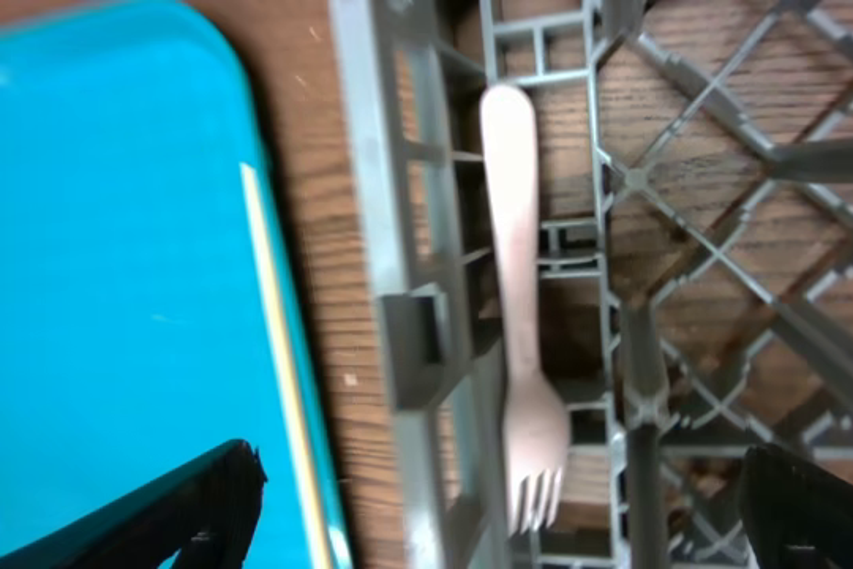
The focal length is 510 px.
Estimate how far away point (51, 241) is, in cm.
27.0
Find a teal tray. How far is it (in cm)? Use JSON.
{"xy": [144, 342], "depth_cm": 26.9}
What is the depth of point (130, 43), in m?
0.234
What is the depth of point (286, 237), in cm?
23.9
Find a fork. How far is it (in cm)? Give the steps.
Location: (537, 421)
Edges: (512, 88), (543, 526)
Apparent size = √((543 - 512)² + (526 - 88)²) = 439 px
Real size ≈ 15.4 cm
Distance = focal length · real size / apparent size = 510 · 15.4 / 439 = 17.9 cm
